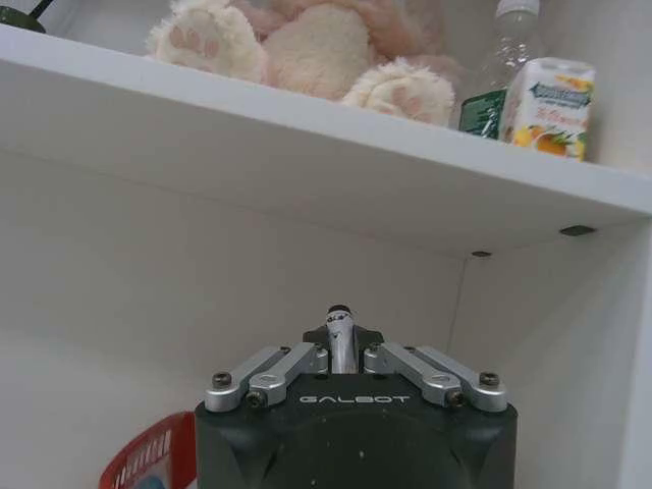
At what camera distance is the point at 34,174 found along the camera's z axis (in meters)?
0.385

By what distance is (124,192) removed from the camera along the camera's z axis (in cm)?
38.7

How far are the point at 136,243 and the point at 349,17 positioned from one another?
0.281 m

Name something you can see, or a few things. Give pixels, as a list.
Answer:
- slim pen (339, 336)

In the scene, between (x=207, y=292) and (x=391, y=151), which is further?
(x=207, y=292)

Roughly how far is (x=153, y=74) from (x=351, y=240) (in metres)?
0.249

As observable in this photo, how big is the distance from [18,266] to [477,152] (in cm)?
42.4

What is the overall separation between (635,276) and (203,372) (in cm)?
34.2

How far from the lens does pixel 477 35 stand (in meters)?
0.420

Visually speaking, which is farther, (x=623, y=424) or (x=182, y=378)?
(x=182, y=378)

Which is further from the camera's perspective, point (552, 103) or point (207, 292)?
point (207, 292)

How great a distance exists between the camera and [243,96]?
17.6 centimetres

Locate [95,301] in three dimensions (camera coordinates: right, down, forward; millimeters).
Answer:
(-218, 51, 382)

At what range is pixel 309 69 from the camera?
301 mm

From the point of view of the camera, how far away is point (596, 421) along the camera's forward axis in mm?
182

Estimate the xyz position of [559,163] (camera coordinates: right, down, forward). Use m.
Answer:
(0.106, -0.038, 0.176)

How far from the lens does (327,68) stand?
0.997ft

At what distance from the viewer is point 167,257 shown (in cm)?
38.6
